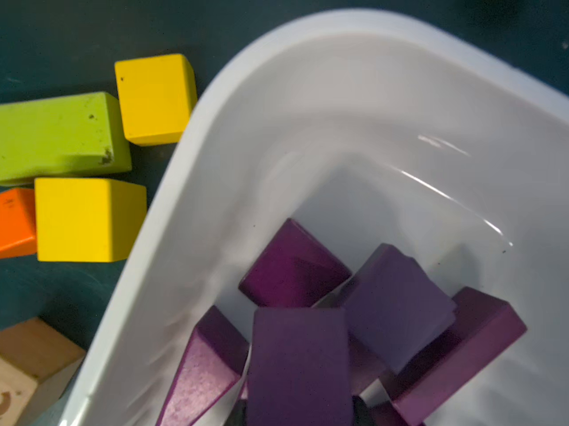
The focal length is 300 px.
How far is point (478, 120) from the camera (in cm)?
9.5
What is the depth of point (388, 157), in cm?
13.7
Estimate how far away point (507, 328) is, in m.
0.115
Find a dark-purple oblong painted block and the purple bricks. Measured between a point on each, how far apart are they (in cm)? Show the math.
Dark-purple oblong painted block: pixel (298, 367), depth ~ 8.4 cm
Purple bricks: pixel (294, 270), depth ~ 11.7 cm
Offset in the image plane ~ 2.3 cm
Depth offset = 11.7 - 8.4 = 3.3 cm
Straight-line distance = sqrt(offset in the image plane**2 + depth offset**2) = sqrt(2.3**2 + 3.3**2) = 4.0 cm
